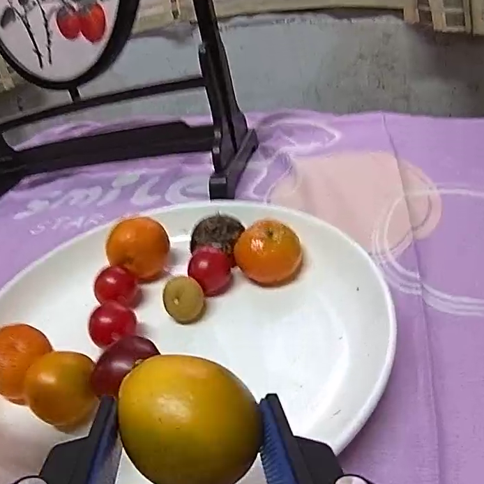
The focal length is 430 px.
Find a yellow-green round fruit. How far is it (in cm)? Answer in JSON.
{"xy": [189, 423], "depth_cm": 9.8}
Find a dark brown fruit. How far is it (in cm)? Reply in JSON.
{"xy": [220, 231], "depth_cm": 29.3}
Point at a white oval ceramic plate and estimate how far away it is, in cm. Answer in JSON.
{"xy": [312, 342], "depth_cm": 22.8}
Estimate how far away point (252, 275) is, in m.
0.269
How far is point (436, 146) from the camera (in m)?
0.354
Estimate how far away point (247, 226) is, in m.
0.303
